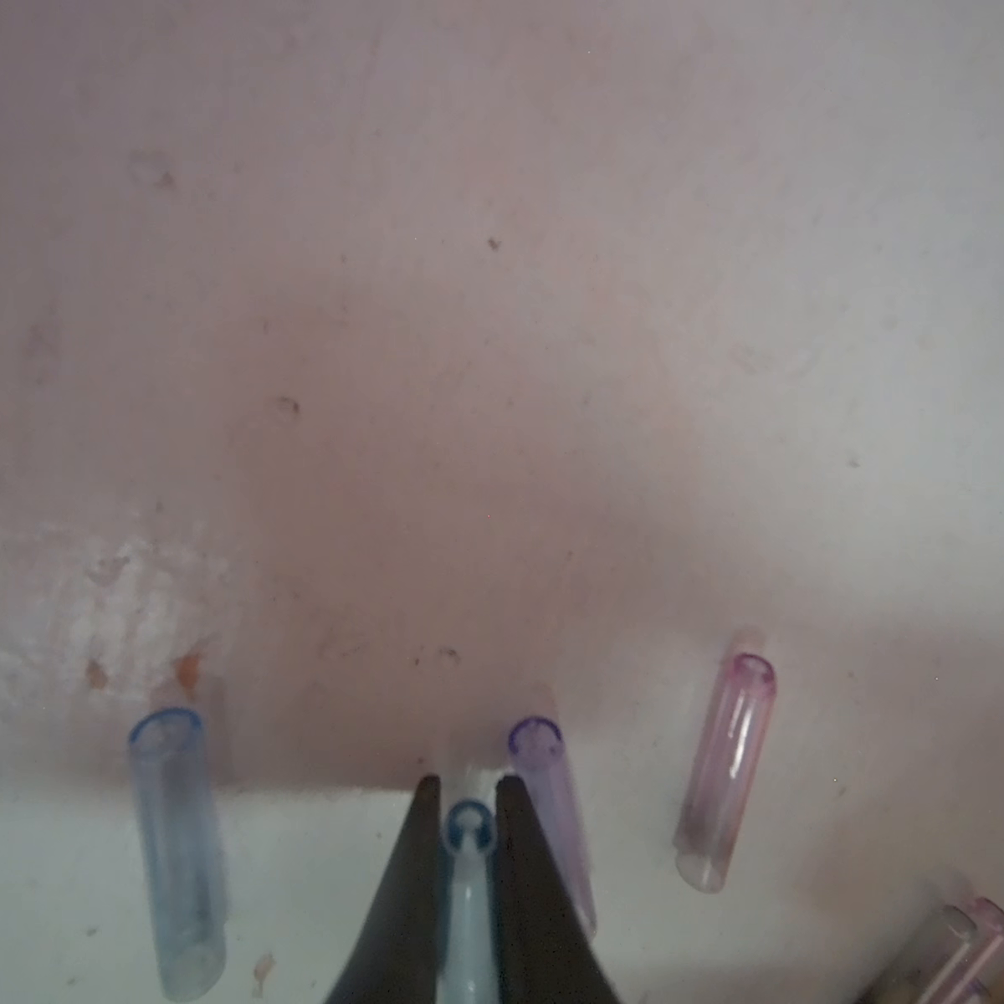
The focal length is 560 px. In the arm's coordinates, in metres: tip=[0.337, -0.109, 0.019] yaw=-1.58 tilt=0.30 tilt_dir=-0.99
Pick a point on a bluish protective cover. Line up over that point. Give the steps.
Bluish protective cover: at (470, 838)
Where the gripper would land: (467, 811)
Gap right in the picture ≈ 0.000 m
Gap up in the picture ≈ -0.003 m
Picture right, in the arm's axes = (cos(yaw), sin(yaw)) = (cos(-1.58), sin(-1.58)) = (-0.009, -1.000)
Picture up, in the arm's axes = (-sin(yaw), cos(yaw)) = (1.000, -0.009)
Move = gap right × picture right + gap up × picture up = 0.000 × (-0.009, -1.000) + (-0.003) × (1.000, -0.009) = (-0.003, 0.000) m
Target = tip + move = (0.337, -0.109) + (-0.003, 0.000) = (0.334, -0.109) m
Distance to move = √((-0.003)² + 0.000²) = 0.003 m
Lined up before the move (within 0.02 m)? 0.003 < 0.02, so yes
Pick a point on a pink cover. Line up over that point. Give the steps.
Pink cover: at (729, 770)
Where the gripper would land: (467, 811)
Gap right in the picture ≈ 0.058 m
Gap up in the picture ≈ -0.009 m (measured in the arm's xy plane; from this camera angle, the point appears above the landing spot)
Picture right, in the arm's axes = (cos(yaw), sin(yaw)) = (cos(-1.58), sin(-1.58)) = (-0.009, -1.000)
Picture up, in the arm's axes = (-sin(yaw), cos(yaw)) = (1.000, -0.009)
Move = gap right × picture right + gap up × picture up = 0.058 × (-0.009, -1.000) + (-0.009) × (1.000, -0.009) = (-0.010, -0.058) m
Target = tip + move = (0.337, -0.109) + (-0.010, -0.058) = (0.327, -0.167) m
Distance to move = √((-0.010)² + (-0.058)²) = 0.059 m
Lined up before the move (within 0.02 m)? 0.059 ≥ 0.02, so no
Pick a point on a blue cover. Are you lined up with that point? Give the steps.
Blue cover: at (176, 852)
Where the gripper would land: (467, 811)
Gap right in the picture ≈ -0.048 m
Gap up in the picture ≈ -0.004 m
Picture right, in the arm's axes = (cos(yaw), sin(yaw)) = (cos(-1.58), sin(-1.58)) = (-0.009, -1.000)
Picture up, in the arm's axes = (-sin(yaw), cos(yaw)) = (1.000, -0.009)
Move = gap right × picture right + gap up × picture up = -0.048 × (-0.009, -1.000) + (-0.004) × (1.000, -0.009) = (-0.004, 0.048) m
Target = tip + move = (0.337, -0.109) + (-0.004, 0.048) = (0.333, -0.061) m
Distance to move = √((-0.004)² + 0.048²) = 0.048 m
Lined up (within 0.02 m)? 0.048 ≥ 0.02, so no
